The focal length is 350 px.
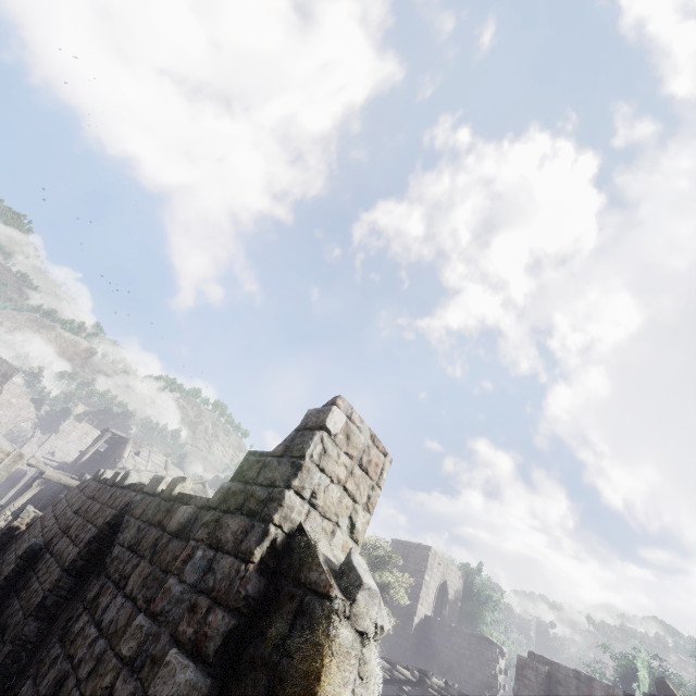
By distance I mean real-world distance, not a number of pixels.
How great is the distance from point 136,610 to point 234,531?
6.72ft

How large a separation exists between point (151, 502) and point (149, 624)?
3.26 metres

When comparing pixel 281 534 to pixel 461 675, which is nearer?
pixel 281 534

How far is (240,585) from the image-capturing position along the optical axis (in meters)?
3.06

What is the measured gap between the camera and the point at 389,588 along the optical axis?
23.0 m

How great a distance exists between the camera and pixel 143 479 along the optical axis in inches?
314

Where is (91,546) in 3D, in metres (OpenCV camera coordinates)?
(-4.98, 3.86, 6.77)

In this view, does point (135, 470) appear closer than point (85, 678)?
No

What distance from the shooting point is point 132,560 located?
5.24m

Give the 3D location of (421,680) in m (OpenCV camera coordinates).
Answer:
(3.36, 15.22, 15.95)

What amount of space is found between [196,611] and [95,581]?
12.4ft

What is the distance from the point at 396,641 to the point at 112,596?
28703 mm

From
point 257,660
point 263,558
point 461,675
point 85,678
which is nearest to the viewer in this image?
point 257,660

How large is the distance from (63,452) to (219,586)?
72.6 metres

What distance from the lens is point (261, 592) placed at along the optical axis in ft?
10.4

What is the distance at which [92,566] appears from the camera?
6719mm

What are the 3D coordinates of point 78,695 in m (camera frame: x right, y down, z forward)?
(-2.96, 3.83, 3.83)

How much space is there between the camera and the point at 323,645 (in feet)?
8.02

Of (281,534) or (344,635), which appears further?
(281,534)

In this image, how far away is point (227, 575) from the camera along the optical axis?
320cm

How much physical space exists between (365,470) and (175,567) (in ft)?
7.68

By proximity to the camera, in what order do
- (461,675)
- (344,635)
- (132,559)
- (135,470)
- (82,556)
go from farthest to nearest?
(135,470) → (461,675) → (82,556) → (132,559) → (344,635)

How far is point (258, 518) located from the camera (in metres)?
3.53
